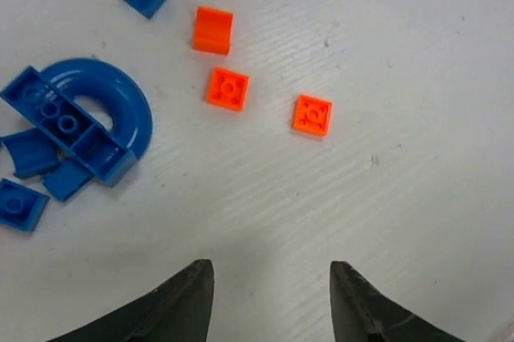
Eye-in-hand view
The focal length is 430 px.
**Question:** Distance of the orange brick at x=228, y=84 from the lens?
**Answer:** 7.5 inches

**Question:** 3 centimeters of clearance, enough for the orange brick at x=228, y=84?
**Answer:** yep

